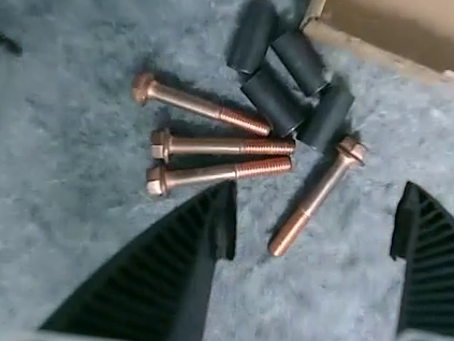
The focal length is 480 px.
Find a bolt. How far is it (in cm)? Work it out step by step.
Position in the image: (352, 153)
Endpoints: (279, 255), (358, 143)
Apparent size = √((358 - 279)² + (255 - 143)²) = 137 px
Real size ≈ 7.3 cm
Distance = focal length · real size / apparent size = 480 · 7.3 / 137 = 25.6 cm
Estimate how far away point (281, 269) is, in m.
0.261
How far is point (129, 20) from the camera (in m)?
0.257
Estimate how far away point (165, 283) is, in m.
0.089
